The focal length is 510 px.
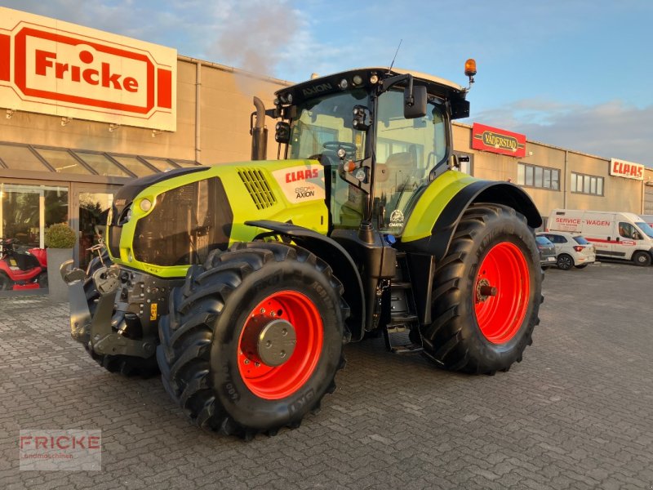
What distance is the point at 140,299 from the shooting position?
3756mm

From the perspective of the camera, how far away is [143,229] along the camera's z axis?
3803 mm

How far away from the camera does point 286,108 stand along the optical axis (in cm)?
529

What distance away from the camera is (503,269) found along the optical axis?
564 centimetres

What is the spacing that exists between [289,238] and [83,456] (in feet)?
6.58

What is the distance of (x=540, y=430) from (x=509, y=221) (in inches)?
85.2

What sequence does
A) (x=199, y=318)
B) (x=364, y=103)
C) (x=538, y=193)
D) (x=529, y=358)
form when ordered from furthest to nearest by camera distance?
(x=538, y=193), (x=529, y=358), (x=364, y=103), (x=199, y=318)

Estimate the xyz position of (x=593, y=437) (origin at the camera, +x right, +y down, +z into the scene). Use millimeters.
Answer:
(1914, 1377, 3658)

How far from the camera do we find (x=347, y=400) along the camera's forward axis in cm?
425

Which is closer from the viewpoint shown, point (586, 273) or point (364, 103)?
point (364, 103)

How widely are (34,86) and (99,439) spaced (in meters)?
9.76

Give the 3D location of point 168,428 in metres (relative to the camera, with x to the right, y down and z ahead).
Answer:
(-1.12, 1.30, 3.62)

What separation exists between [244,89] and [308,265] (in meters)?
3.98

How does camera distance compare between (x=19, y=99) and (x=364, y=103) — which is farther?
(x=19, y=99)

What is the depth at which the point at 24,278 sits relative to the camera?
10.2m

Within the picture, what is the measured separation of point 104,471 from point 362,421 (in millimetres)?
1774

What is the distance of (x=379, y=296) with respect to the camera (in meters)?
4.40

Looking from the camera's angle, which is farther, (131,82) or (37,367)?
(131,82)

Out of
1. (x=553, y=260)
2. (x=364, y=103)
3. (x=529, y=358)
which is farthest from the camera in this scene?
(x=553, y=260)

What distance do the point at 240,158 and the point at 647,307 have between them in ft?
34.8

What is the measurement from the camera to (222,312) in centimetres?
315

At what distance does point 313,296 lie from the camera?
11.9 feet

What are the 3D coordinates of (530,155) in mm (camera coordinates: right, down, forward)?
(11144, -4891, 27953)
